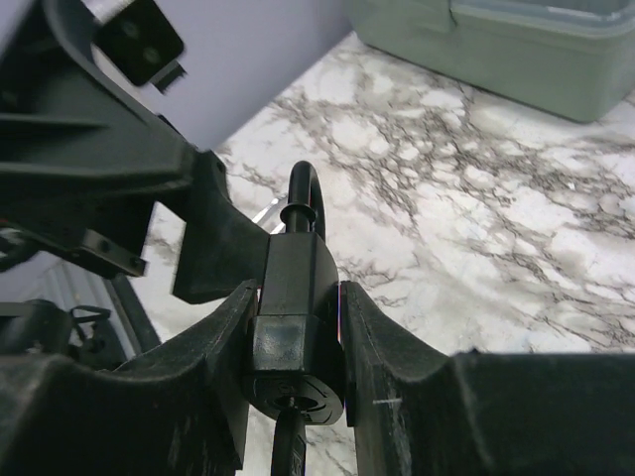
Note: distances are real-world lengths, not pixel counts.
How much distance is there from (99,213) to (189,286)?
57 mm

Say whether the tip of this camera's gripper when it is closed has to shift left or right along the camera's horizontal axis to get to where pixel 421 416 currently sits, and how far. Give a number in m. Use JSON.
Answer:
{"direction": "right", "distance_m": 0.018}

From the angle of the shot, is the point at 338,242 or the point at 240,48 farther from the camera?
the point at 240,48

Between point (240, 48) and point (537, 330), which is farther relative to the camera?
point (240, 48)

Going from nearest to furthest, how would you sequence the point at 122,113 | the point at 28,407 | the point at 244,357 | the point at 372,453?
the point at 28,407, the point at 372,453, the point at 244,357, the point at 122,113

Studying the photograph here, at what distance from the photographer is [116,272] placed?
7.86 inches

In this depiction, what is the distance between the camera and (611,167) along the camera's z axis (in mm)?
354

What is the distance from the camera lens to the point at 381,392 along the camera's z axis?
61mm

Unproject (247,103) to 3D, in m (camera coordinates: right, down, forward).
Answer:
(-0.128, -0.241, 0.682)

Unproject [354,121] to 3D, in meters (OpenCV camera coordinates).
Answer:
(0.047, -0.164, 0.535)

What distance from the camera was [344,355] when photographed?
11.6 cm

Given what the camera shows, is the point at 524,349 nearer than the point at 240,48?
Yes

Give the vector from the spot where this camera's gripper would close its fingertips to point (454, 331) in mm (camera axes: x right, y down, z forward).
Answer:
(119, 57, 177)

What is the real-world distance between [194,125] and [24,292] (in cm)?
37.9

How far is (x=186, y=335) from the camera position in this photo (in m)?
0.09

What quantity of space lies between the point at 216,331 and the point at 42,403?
59mm

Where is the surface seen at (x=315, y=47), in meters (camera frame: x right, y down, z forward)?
(-0.010, -0.356, 0.710)

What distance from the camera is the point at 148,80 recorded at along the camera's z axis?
0.781 ft

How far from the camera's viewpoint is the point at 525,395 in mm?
31

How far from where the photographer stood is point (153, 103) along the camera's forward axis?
58.9 cm

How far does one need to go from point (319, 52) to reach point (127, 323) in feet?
1.86

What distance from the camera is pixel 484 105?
0.46 meters

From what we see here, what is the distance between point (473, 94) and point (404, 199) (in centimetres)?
17.4

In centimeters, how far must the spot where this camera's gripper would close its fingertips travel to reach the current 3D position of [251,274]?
5.8

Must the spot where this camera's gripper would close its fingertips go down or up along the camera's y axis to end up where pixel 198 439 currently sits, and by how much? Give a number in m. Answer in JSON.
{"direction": "down", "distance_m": 0.017}

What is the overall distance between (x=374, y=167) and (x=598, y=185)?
227mm

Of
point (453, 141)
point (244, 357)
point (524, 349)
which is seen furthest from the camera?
point (453, 141)
